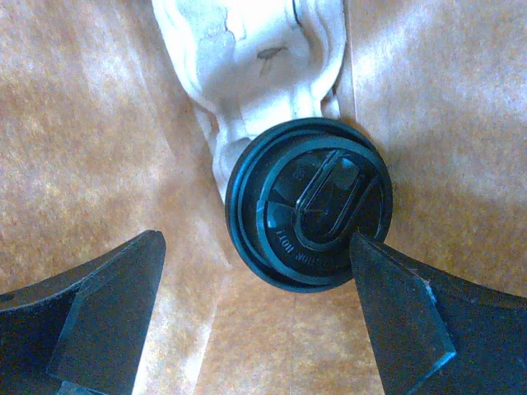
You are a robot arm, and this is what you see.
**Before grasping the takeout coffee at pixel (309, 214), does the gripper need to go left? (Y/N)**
N

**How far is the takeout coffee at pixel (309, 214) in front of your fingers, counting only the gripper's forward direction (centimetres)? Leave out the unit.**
1.0

